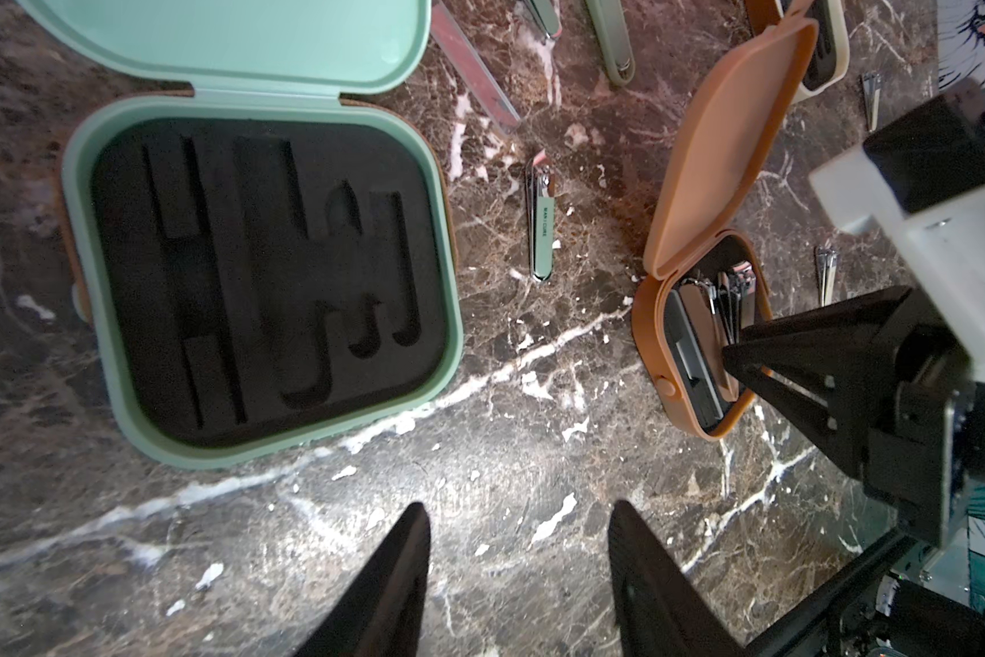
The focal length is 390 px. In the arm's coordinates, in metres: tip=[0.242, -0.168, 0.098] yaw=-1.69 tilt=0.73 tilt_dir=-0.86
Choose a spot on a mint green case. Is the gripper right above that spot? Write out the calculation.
Mint green case: at (276, 314)
Spot straight below the gripper: (415, 435)
Gap right in the image ≈ -0.052 m
Gap up in the image ≈ 0.049 m
Image right, in the arm's axes = (cos(yaw), sin(yaw)) = (cos(-1.69), sin(-1.69)) = (-0.119, -0.993)
Image up, in the arm's axes = (-sin(yaw), cos(yaw)) = (0.993, -0.119)
Move = gap right · image right + gap up · image up = -0.052 · (-0.119, -0.993) + 0.049 · (0.993, -0.119) = (0.055, 0.046) m
Target = tip + move = (0.242, -0.168) + (0.055, 0.046) = (0.297, -0.122) m
Distance to move = √(0.055² + 0.046²) = 0.072 m
Lined up (within 0.02 m)? 0.072 ≥ 0.02, so no
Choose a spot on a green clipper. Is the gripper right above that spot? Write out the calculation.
Green clipper: at (541, 225)
Spot straight below the gripper: (415, 435)
Gap right in the image ≈ 0.059 m
Gap up in the image ≈ 0.091 m
Image right, in the arm's axes = (cos(yaw), sin(yaw)) = (cos(-1.69), sin(-1.69)) = (-0.119, -0.993)
Image up, in the arm's axes = (-sin(yaw), cos(yaw)) = (0.993, -0.119)
Move = gap right · image right + gap up · image up = 0.059 · (-0.119, -0.993) + 0.091 · (0.993, -0.119) = (0.083, -0.069) m
Target = tip + move = (0.242, -0.168) + (0.083, -0.069) = (0.325, -0.237) m
Distance to move = √(0.083² + (-0.069)²) = 0.108 m
Lined up (within 0.02 m)? 0.108 ≥ 0.02, so no
